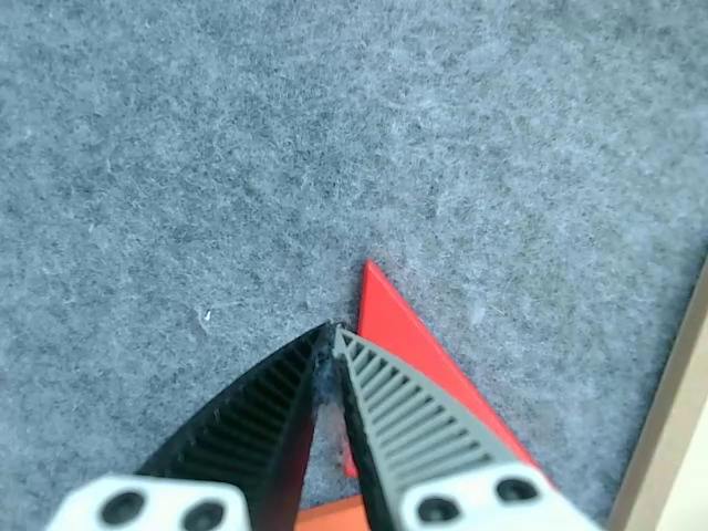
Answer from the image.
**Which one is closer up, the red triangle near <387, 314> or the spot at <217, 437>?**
spot at <217, 437>

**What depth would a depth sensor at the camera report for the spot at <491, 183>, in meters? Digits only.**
0.152

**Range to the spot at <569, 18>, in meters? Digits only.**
0.149

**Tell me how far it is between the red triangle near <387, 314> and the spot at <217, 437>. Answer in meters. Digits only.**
0.067

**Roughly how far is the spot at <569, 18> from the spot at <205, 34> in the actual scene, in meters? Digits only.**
0.108

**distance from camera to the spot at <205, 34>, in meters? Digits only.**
0.148

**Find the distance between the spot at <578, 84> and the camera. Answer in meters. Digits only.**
0.151

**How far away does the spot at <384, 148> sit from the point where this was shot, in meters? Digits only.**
0.151

